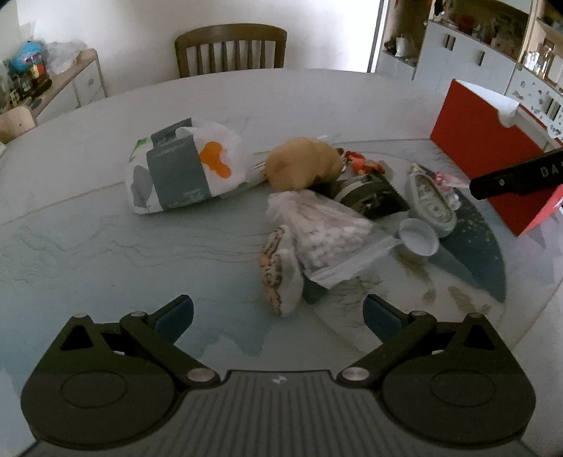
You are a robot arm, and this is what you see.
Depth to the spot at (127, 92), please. 40.8 centimetres.
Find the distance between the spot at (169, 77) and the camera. 92.4 centimetres.
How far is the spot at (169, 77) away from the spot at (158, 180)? 103.3 centimetres.
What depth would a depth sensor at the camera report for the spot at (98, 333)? 7.0 centimetres.
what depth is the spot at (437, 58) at 165.8 centimetres.
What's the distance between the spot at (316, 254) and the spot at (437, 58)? 263.3 centimetres.
